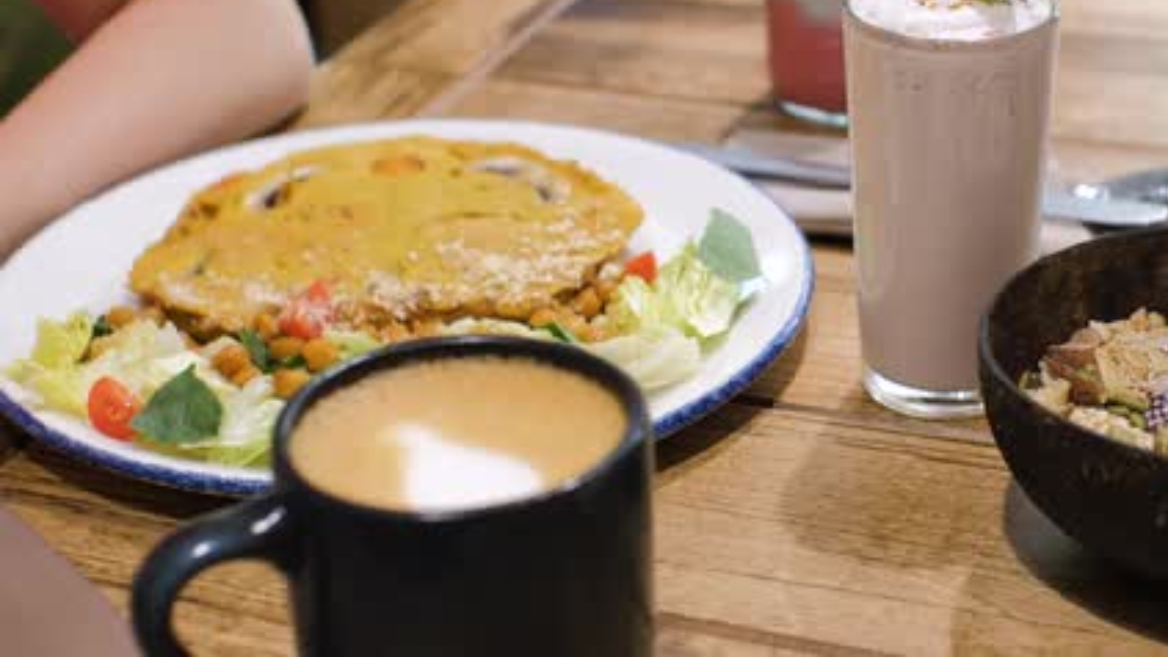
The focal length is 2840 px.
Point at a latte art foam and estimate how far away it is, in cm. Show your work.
Position in the image: (456, 434)
Edge pixels: (291, 451), (625, 418)
Size in pixels = sqrt((625 - 291)^2 + (451 - 418)^2) = 336 px
Physical size: about 8.6 cm
Depth = focal length * physical size / size in pixels = 2840 * 8.6 / 336 = 72.7 cm
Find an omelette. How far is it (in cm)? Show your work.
Position in the image: (390, 238)
Edge pixels: (136, 260), (639, 216)
Size in pixels = sqrt((639 - 136)^2 + (260 - 216)^2) = 505 px
Physical size: about 17.3 cm
Depth = focal length * physical size / size in pixels = 2840 * 17.3 / 505 = 97.3 cm
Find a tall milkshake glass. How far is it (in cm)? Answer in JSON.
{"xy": [942, 178], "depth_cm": 89.1}
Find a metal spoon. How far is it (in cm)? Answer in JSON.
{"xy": [1152, 186], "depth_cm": 106.1}
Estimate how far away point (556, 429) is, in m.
0.731
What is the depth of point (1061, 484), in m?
0.803
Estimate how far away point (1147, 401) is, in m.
0.844
